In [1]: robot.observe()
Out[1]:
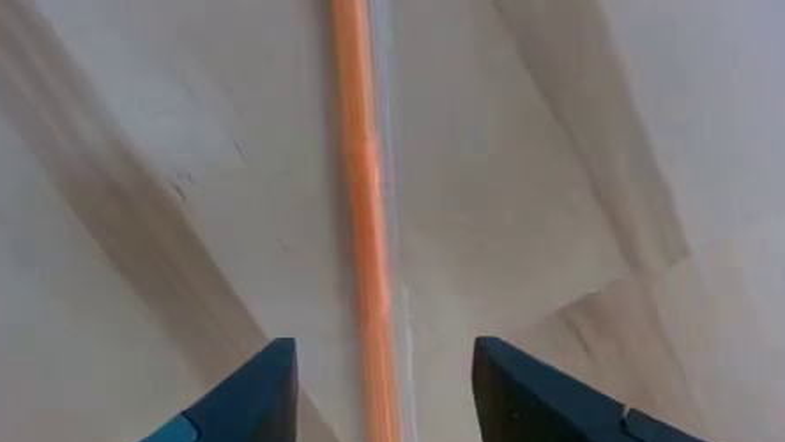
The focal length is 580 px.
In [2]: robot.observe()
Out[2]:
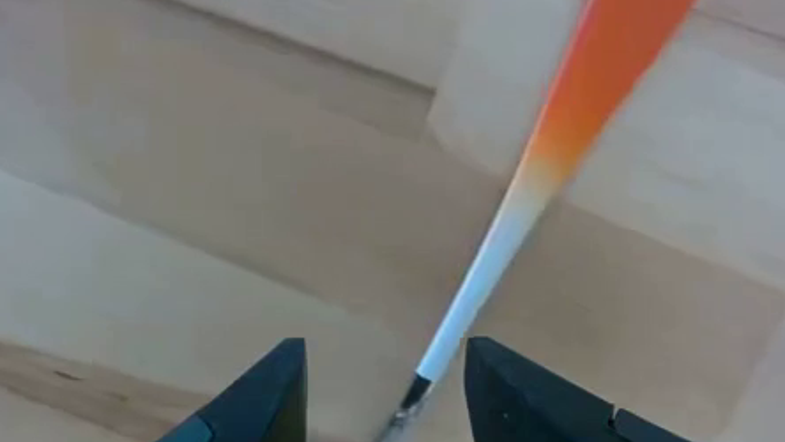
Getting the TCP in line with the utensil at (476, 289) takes two centimetres to the right and zero centimetres up.
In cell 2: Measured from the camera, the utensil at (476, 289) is fourteen centimetres away.
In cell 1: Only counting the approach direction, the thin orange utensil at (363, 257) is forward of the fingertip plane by three centimetres.
